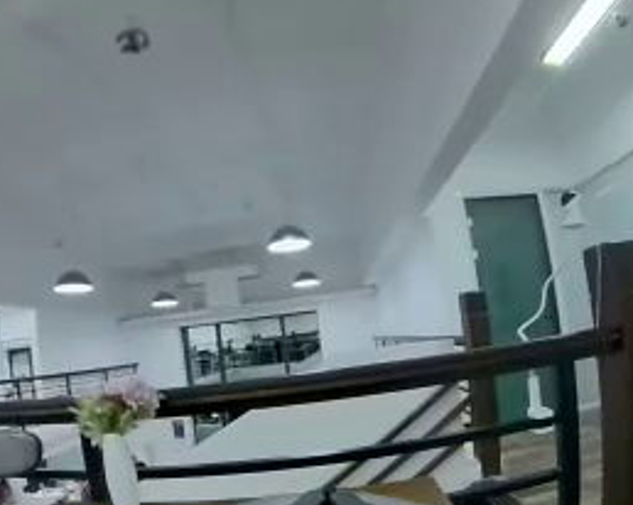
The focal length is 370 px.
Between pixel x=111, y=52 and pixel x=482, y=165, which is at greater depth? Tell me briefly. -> Probably pixel x=482, y=165.
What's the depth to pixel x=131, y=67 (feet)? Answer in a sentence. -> The depth is 9.5 feet.
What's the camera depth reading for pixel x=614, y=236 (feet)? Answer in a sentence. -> It's 9.6 feet away.
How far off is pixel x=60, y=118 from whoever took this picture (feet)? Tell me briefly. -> 10.5 feet or so.
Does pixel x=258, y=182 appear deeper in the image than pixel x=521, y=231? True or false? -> true
